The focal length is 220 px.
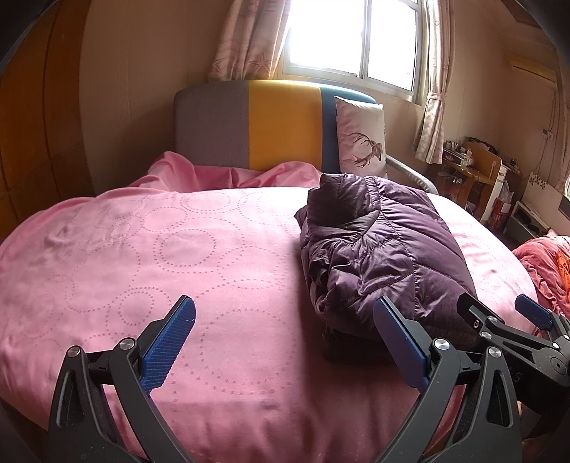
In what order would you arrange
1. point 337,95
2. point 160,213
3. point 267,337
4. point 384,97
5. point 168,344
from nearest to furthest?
point 168,344
point 267,337
point 160,213
point 337,95
point 384,97

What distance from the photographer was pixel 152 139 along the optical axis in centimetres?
105.5

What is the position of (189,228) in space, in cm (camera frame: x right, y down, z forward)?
(-17.9, -1.8, 38.9)

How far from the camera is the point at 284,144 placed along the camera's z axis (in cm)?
105.5

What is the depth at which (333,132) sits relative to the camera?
3.534 feet

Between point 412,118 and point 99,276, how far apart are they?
2.093m

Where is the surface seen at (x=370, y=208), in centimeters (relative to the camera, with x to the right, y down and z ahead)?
(11.1, -3.8, 26.7)

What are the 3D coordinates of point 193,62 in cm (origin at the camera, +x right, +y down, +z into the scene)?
(-52.4, -101.3, 88.5)

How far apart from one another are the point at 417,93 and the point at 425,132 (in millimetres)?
392

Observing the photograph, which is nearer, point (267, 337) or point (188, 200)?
point (267, 337)

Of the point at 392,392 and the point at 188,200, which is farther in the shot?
the point at 188,200

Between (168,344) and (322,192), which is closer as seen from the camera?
(168,344)

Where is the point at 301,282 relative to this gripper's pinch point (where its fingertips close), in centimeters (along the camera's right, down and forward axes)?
(2.5, 2.9, 17.3)

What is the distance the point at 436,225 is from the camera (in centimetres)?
27.2

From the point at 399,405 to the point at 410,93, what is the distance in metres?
2.087

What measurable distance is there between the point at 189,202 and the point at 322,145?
0.869 meters

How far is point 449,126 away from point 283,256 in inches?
90.81

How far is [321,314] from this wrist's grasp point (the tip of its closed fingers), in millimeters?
52

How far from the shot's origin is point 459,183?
1.483 meters

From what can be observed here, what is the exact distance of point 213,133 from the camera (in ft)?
3.105

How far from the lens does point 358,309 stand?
0.153m

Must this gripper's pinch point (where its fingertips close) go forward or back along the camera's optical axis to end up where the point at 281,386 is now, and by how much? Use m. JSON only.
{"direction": "forward", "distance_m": 0.046}

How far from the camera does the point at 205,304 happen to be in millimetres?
255

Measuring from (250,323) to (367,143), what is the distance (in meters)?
1.106

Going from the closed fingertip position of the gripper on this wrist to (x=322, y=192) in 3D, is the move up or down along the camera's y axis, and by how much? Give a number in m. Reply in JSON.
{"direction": "up", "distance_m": 0.093}

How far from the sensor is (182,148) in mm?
932

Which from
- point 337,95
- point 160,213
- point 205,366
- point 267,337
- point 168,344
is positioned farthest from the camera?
point 337,95
